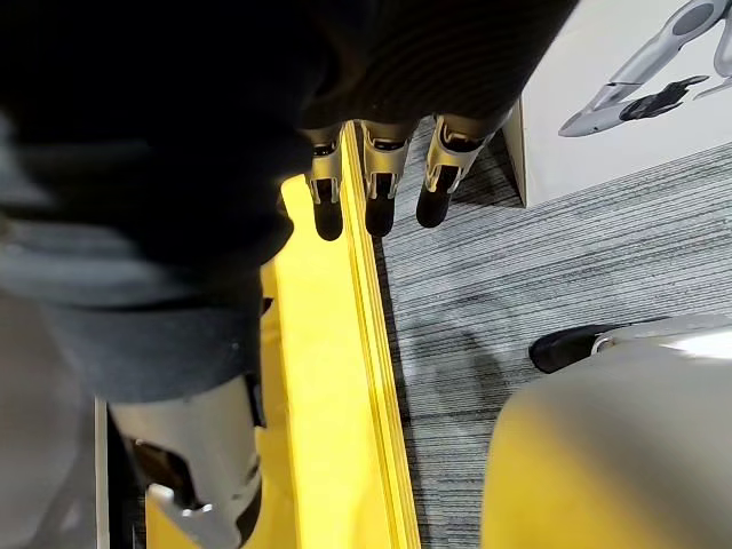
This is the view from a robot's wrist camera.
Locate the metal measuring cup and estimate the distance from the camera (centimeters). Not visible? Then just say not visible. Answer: not visible
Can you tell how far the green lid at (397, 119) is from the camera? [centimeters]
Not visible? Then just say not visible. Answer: not visible
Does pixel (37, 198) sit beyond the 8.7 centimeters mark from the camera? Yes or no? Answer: No.
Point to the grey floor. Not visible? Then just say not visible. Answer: (548, 262)
